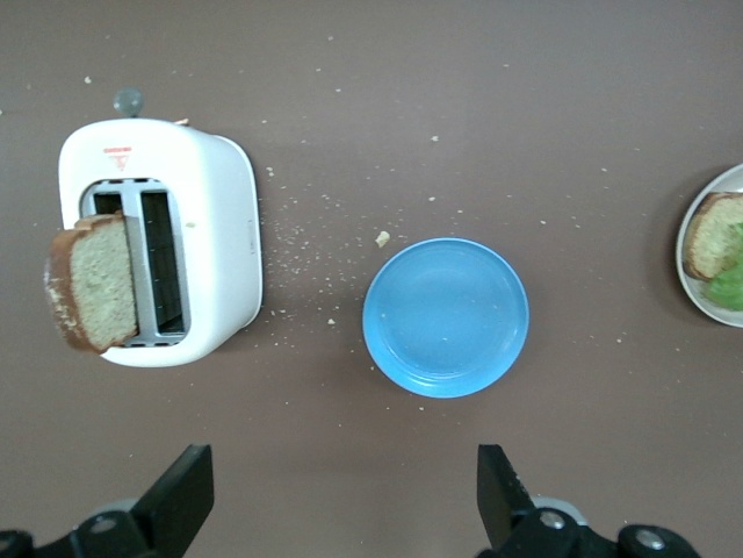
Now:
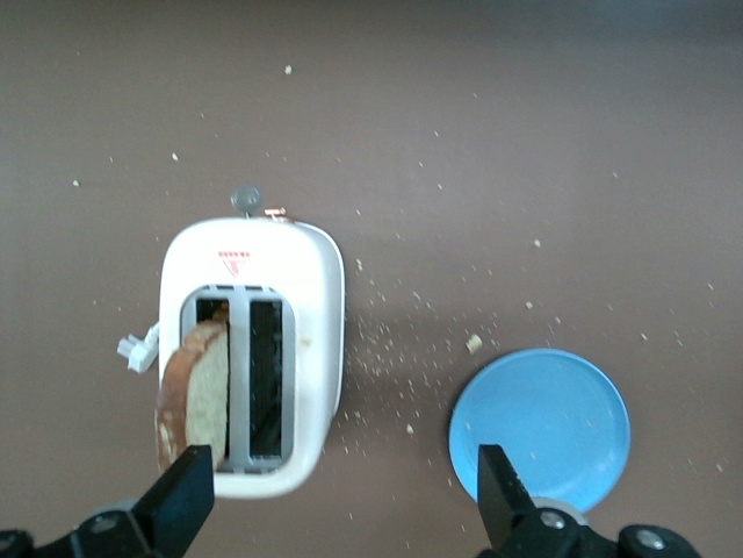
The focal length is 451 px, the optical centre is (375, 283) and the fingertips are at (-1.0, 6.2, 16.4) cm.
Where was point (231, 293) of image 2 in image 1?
[122, 186]
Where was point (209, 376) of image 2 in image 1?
[101, 254]
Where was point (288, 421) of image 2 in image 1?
[185, 298]
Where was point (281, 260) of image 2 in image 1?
[160, 153]
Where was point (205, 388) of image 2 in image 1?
[96, 264]
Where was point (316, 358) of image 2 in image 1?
[204, 240]
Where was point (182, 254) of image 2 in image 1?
[74, 153]
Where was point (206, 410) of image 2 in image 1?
[101, 284]
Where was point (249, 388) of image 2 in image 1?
[149, 271]
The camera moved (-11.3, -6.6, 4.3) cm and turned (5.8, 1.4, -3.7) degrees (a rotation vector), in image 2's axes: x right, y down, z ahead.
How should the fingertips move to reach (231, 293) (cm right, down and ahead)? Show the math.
In image 1: (122, 186)
Lens distortion: small
With the camera's turn undone = (122, 186) rotated by (-5.8, -1.4, 3.7) degrees = (117, 216)
Parallax in x = 117 - 231 = -114 px
Pixels from centre = 117 - 375 = -258 px
Depth = (focal length * move right - pixels from centre * move ahead) / parallax = (451 * (-11.3) - (-258) * 4.3) / (-114) = (-5096.3 - (-1109.4)) / (-114) = -3986.9 / (-114) = 35.0 cm
Right of the camera = (x - centre x) * depth / focal length = (231 - 375) * 35.0 / 451 = -11.2 cm
Down from the camera = (y - centre y) * depth / focal length = (293 - 283) * 35.0 / 451 = 0.8 cm
Offset = (right, down, depth) - fingertips = (-11.2, 0.8, 35.0) - (-1.0, 6.2, 16.4) = (-10.2, -5.4, 18.6) cm
Between the fingers? no
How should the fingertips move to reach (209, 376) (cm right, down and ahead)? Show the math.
In image 1: (101, 254)
Lens distortion: small
With the camera's turn undone = (101, 254) rotated by (-5.8, -1.4, 3.7) degrees = (88, 281)
Parallax in x = 88 - 209 = -121 px
Pixels from centre = 88 - 375 = -287 px
Depth = (focal length * move right - pixels from centre * move ahead) / parallax = (451 * (-11.3) - (-287) * 4.3) / (-121) = (-5096.3 - (-1234.1)) / (-121) = -3862.2 / (-121) = 31.9 cm
Right of the camera = (x - centre x) * depth / focal length = (209 - 375) * 31.9 / 451 = -11.7 cm
Down from the camera = (y - centre y) * depth / focal length = (376 - 283) * 31.9 / 451 = 6.6 cm
Offset = (right, down, depth) - fingertips = (-11.7, 6.6, 31.9) - (-1.0, 6.2, 16.4) = (-10.7, 0.4, 15.5) cm
Between the fingers? no
